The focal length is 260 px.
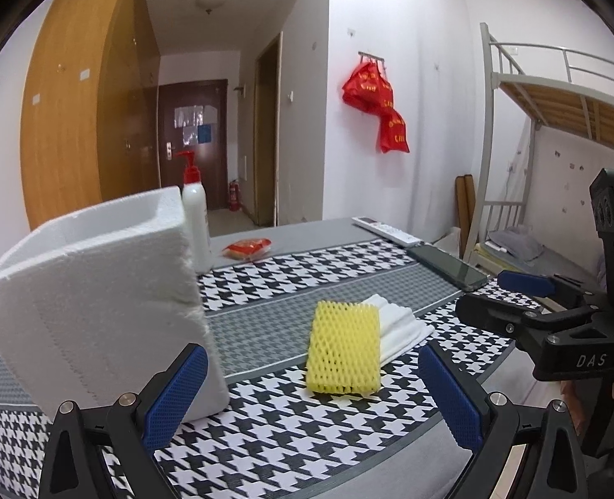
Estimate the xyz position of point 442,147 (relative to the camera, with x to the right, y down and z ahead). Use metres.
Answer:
(1.084, -0.847, 1.751)

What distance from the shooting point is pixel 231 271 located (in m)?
0.406

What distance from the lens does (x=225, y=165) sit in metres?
3.582

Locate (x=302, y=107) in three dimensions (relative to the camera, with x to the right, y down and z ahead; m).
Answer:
(-0.037, -0.963, 1.535)

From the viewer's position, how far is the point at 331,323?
254 mm

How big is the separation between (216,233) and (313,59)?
2.116 m

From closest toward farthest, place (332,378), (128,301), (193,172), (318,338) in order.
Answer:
1. (128,301)
2. (332,378)
3. (318,338)
4. (193,172)

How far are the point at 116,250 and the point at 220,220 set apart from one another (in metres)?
3.367

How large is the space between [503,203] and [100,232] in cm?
192.1

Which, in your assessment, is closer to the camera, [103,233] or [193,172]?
[103,233]

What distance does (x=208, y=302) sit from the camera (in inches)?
12.91

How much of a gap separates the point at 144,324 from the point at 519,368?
36.1 cm

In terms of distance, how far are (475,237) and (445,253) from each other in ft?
3.447

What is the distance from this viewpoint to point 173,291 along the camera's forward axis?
12.3cm

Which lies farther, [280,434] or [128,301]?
[280,434]

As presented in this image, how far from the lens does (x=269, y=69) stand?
2217 mm

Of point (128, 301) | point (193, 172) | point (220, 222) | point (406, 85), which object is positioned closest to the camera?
point (128, 301)

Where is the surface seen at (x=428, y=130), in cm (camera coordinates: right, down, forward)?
(90.7, -91.7, 163.0)

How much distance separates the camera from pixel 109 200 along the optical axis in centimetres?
114.8

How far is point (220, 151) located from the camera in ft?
11.370

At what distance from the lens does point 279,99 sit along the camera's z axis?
187.1 cm

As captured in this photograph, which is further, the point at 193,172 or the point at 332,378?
the point at 193,172

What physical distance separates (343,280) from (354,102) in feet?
4.181
